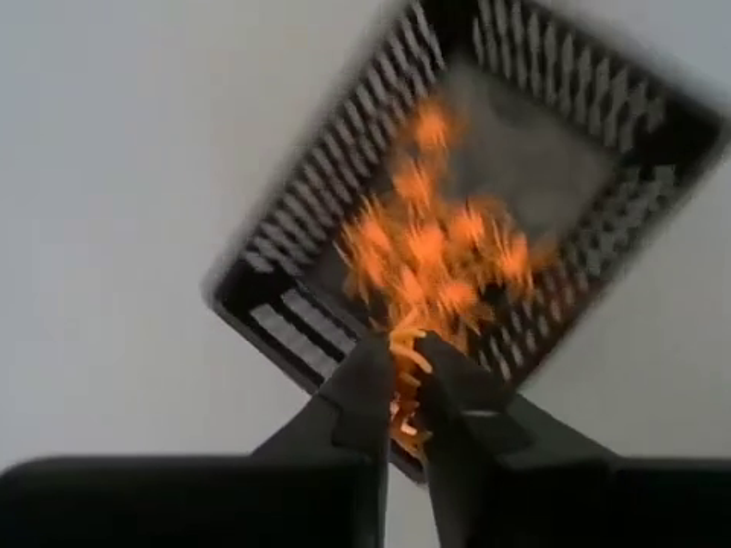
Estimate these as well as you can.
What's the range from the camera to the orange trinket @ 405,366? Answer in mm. 95 mm
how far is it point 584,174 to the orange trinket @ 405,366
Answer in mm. 146 mm
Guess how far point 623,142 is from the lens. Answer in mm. 188 mm
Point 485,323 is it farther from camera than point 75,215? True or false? false
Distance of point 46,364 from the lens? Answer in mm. 284 mm
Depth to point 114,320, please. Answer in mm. 270 mm
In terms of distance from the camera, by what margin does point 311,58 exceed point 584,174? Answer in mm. 32 mm
